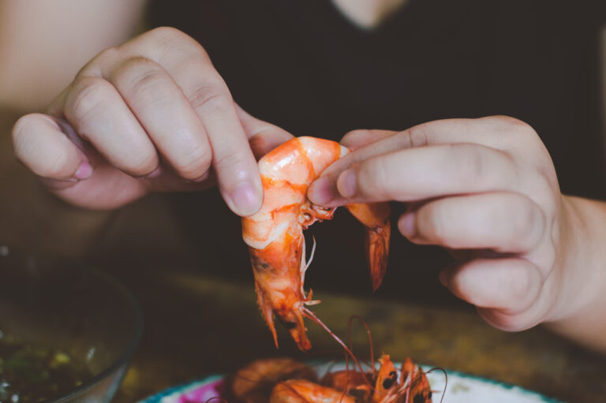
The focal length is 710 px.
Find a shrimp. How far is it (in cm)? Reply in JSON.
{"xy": [288, 232], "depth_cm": 25.0}
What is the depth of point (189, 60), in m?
0.261
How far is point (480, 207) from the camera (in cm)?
20.7
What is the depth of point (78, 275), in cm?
27.3
